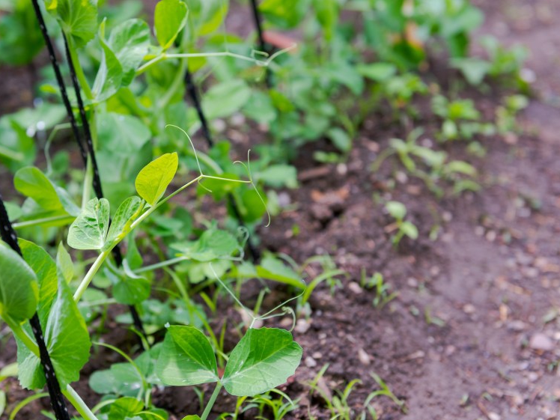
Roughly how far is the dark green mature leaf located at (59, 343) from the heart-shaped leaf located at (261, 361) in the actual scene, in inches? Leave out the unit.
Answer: 4
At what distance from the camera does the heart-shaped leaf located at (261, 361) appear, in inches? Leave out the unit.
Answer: 19
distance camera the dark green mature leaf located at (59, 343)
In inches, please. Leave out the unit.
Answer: 18
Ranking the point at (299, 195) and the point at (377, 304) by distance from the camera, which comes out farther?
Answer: point at (299, 195)
